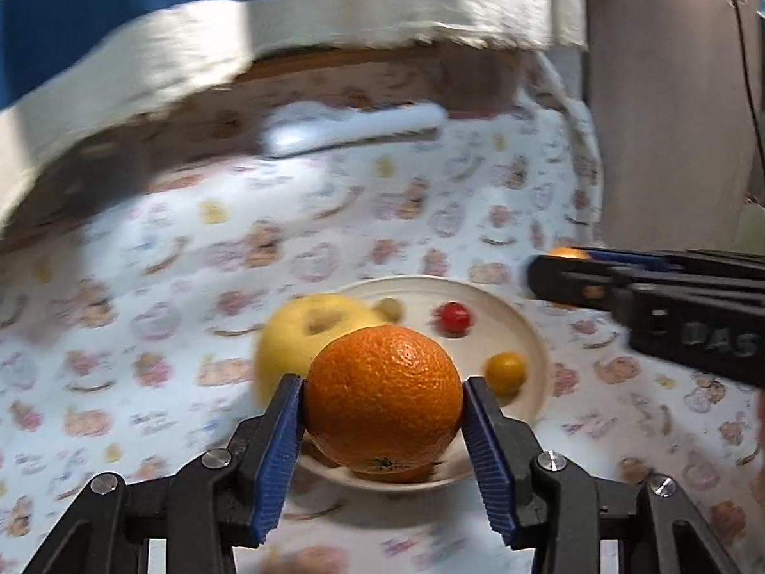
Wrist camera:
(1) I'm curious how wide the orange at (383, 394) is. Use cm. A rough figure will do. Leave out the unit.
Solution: 5
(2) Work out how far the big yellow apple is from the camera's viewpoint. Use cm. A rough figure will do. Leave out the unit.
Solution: 21
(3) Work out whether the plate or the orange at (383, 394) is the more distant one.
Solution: plate
